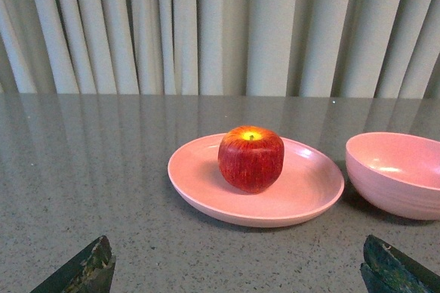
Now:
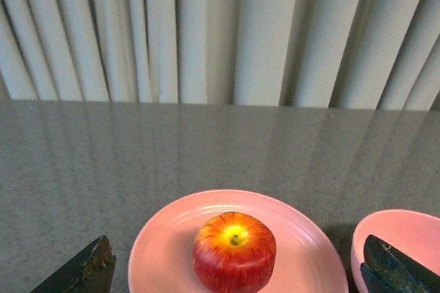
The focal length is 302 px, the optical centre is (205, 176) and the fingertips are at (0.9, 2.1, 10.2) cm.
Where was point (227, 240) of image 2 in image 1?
[245, 137]
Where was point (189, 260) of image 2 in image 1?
[214, 175]
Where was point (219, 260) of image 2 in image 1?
[239, 147]
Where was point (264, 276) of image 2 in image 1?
[275, 161]
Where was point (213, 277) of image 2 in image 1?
[235, 162]
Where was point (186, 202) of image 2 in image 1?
[210, 139]
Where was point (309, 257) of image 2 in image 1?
[313, 174]
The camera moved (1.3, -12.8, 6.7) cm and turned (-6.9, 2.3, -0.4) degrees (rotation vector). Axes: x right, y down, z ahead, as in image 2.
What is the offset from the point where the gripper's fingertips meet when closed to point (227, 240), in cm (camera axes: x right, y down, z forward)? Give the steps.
In image 1: (245, 137)
Lens distortion: small
Corrected for the turn = (245, 137) rotated by (6.9, -2.3, 0.4) degrees = (234, 100)
Shift in y = 100 - 240 = -140 px
Pixels from centre = 100 - 176 = -76 px
Depth = (focal length × move down - pixels from centre × move ahead) / shift = (302 × (-12.8) - (-76) × 6.7) / (-140) = (-3865.6 - (-509.2)) / (-140) = -3356.4 / (-140) = 24.0 cm
Right of the camera = (x - centre x) × depth / focal length = (227 - 205) × 24.0 / 302 = 1.7 cm
Down from the camera = (y - centre y) × depth / focal length = (240 - 176) × 24.0 / 302 = 5.1 cm
Offset = (right, down, depth) - fingertips = (1.7, 5.1, 24.0) - (0.9, 2.1, 10.2) = (0.8, 3.0, 13.8) cm
Between the fingers? no
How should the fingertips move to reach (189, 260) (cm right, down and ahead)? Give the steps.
In image 1: (214, 175)
Lens distortion: small
Corrected for the turn = (214, 175) rotated by (6.9, -2.3, 0.4) degrees = (202, 138)
Shift in y = 138 - 260 = -122 px
Pixels from centre = 138 - 176 = -38 px
Depth = (focal length × move down - pixels from centre × move ahead) / shift = (302 × (-12.8) - (-38) × 6.7) / (-122) = (-3865.6 - (-254.6)) / (-122) = -3611 / (-122) = 29.6 cm
Right of the camera = (x - centre x) × depth / focal length = (189 - 205) × 29.6 / 302 = -1.6 cm
Down from the camera = (y - centre y) × depth / focal length = (260 - 176) × 29.6 / 302 = 8.2 cm
Offset = (right, down, depth) - fingertips = (-1.6, 8.2, 29.6) - (0.9, 2.1, 10.2) = (-2.5, 6.1, 19.4) cm
Between the fingers? no
